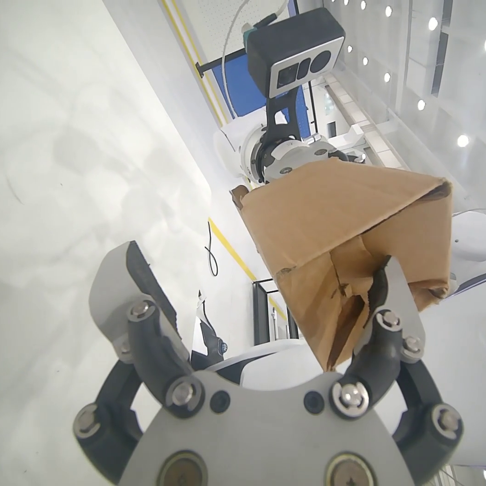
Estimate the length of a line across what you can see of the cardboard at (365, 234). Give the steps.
Actual size ≈ 8.1 cm
Opposite edges: (275, 283), (451, 189)
Apparent size = √((451 - 275)² + (283 - 189)²) = 200 px
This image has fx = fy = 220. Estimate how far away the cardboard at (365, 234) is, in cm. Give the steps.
Depth = focal length · actual size / apparent size = 220 · 8.1 / 200 = 8.9 cm
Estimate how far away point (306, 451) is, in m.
0.047
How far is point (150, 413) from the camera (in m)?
0.254
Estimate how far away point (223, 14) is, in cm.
194.0
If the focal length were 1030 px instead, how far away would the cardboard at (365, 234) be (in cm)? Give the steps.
Depth = focal length · actual size / apparent size = 1030 · 8.1 / 200 = 41.7 cm
